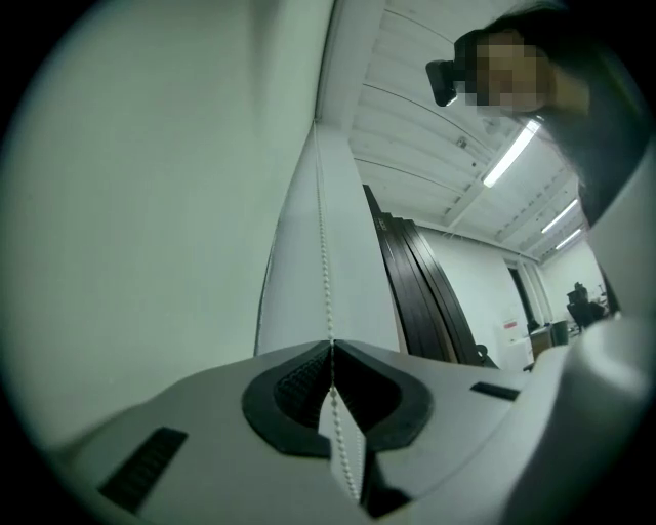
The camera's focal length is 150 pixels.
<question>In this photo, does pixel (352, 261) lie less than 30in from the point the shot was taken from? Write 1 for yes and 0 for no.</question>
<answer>1</answer>
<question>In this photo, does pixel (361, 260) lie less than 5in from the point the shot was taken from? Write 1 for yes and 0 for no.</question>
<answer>0</answer>
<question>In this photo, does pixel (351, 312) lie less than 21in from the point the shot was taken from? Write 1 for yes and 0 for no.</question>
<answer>1</answer>
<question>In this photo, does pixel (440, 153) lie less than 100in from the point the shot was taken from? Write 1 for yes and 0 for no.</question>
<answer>1</answer>
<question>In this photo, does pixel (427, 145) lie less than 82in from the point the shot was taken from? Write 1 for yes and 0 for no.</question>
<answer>1</answer>
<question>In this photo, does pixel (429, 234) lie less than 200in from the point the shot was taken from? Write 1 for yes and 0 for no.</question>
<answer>1</answer>
